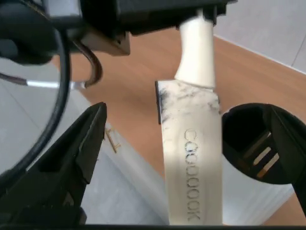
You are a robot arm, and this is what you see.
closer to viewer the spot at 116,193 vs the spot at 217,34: spot at 217,34
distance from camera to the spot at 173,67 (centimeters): 79.6
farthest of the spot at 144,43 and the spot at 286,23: spot at 144,43
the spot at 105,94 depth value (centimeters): 74.5
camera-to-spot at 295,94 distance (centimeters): 63.8
